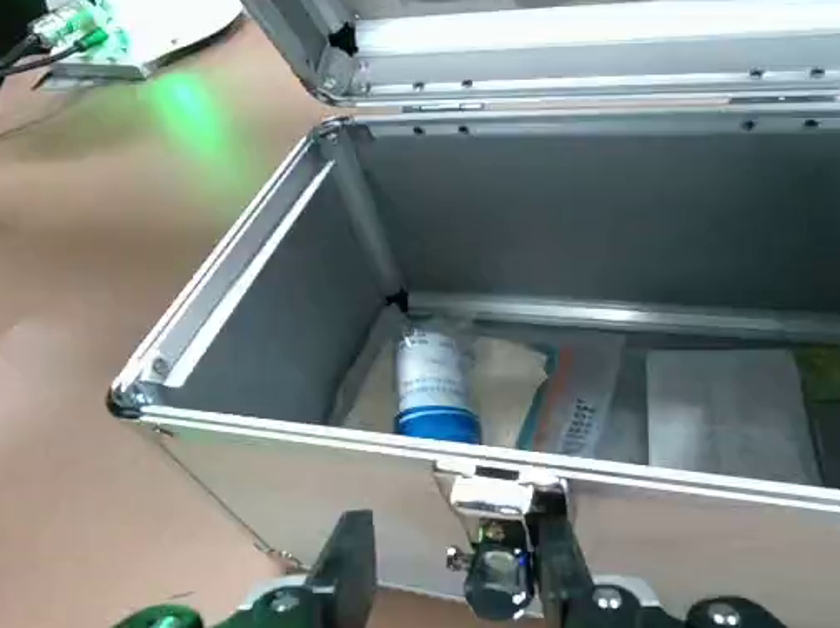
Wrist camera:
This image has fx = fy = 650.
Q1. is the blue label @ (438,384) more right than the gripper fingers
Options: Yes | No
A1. No

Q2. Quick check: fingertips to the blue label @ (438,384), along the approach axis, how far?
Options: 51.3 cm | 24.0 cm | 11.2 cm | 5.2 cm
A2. 11.2 cm

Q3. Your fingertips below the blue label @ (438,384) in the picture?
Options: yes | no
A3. yes

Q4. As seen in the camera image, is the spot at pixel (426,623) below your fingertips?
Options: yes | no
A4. yes

